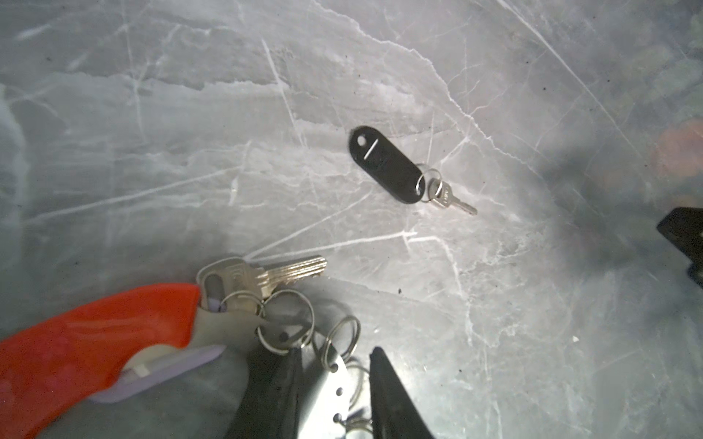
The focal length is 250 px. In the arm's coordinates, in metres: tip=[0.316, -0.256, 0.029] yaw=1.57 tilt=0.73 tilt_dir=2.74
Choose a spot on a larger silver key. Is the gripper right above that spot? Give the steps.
Larger silver key: pixel (266, 275)
Going straight down, the gripper lands at: (322, 352)
Offset right in the picture ≈ -0.026 m
Offset up in the picture ≈ 0.031 m
Picture right, in the arm's axes = (cos(yaw), sin(yaw)) = (cos(1.57), sin(1.57)) = (0.001, 1.000)
Picture up, in the arm's axes = (-sin(yaw), cos(yaw)) = (-1.000, 0.001)
Move = offset right * picture right + offset up * picture up = -0.026 * (0.001, 1.000) + 0.031 * (-1.000, 0.001) = (-0.031, -0.026) m
Goal = tip + move = (0.316, -0.256) + (-0.031, -0.026) = (0.285, -0.282) m
Distance to move = sqrt((-0.031)^2 + (-0.026)^2) = 0.040 m
Lined up (within 0.02 m)? 0.040 >= 0.02, so no
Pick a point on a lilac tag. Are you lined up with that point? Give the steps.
Lilac tag: pixel (167, 374)
Going straight down, the gripper lands at: (322, 352)
Offset right in the picture ≈ -0.059 m
Offset up in the picture ≈ -0.001 m
Picture right, in the arm's axes = (cos(yaw), sin(yaw)) = (cos(1.57), sin(1.57)) = (0.001, 1.000)
Picture up, in the arm's axes = (-sin(yaw), cos(yaw)) = (-1.000, 0.001)
Move = offset right * picture right + offset up * picture up = -0.059 * (0.001, 1.000) + (-0.001) * (-1.000, 0.001) = (0.001, -0.059) m
Goal = tip + move = (0.316, -0.256) + (0.001, -0.059) = (0.317, -0.315) m
Distance to move = sqrt(0.001^2 + (-0.059)^2) = 0.059 m
Lined up (within 0.02 m)? 0.059 >= 0.02, so no
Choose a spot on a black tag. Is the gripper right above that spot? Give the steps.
Black tag: pixel (384, 167)
Going straight down, the gripper lands at: (322, 352)
Offset right in the picture ≈ 0.031 m
Offset up in the picture ≈ 0.083 m
Picture right, in the arm's axes = (cos(yaw), sin(yaw)) = (cos(1.57), sin(1.57)) = (0.001, 1.000)
Picture up, in the arm's axes = (-sin(yaw), cos(yaw)) = (-1.000, 0.001)
Move = offset right * picture right + offset up * picture up = 0.031 * (0.001, 1.000) + 0.083 * (-1.000, 0.001) = (-0.083, 0.031) m
Goal = tip + move = (0.316, -0.256) + (-0.083, 0.031) = (0.233, -0.225) m
Distance to move = sqrt((-0.083)^2 + 0.031^2) = 0.089 m
Lined up (within 0.02 m)? 0.089 >= 0.02, so no
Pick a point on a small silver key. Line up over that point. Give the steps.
Small silver key: pixel (451, 199)
Going straight down, the gripper lands at: (322, 352)
Offset right in the picture ≈ 0.075 m
Offset up in the picture ≈ 0.071 m
Picture right, in the arm's axes = (cos(yaw), sin(yaw)) = (cos(1.57), sin(1.57)) = (0.001, 1.000)
Picture up, in the arm's axes = (-sin(yaw), cos(yaw)) = (-1.000, 0.001)
Move = offset right * picture right + offset up * picture up = 0.075 * (0.001, 1.000) + 0.071 * (-1.000, 0.001) = (-0.071, 0.075) m
Goal = tip + move = (0.316, -0.256) + (-0.071, 0.075) = (0.245, -0.181) m
Distance to move = sqrt((-0.071)^2 + 0.075^2) = 0.103 m
Lined up already (within 0.02 m)? 0.103 >= 0.02, so no
